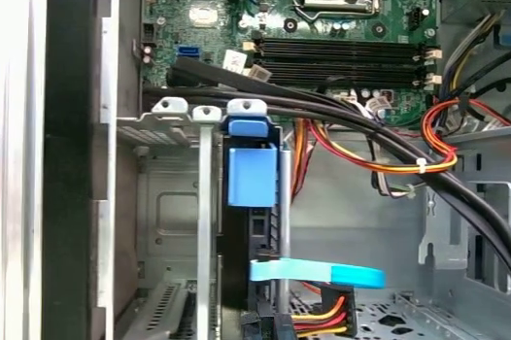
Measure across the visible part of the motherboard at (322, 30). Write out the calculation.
True size: about 24.3 cm
Edges: (143, 26), (436, 33)
Size in pixels = sqrt((436 - 143)^2 + (33 - 26)^2) = 293 px
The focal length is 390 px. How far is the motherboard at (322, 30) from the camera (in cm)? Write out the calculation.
Depth = focal length * true size / size in pixels = 390 * 24.3 / 293 = 32.3 cm
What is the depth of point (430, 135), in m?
0.28
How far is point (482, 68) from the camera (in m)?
0.31
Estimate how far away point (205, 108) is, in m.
0.17
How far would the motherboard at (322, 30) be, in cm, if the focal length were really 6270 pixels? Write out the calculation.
Depth = focal length * true size / size in pixels = 6270 * 24.3 / 293 = 520.0 cm
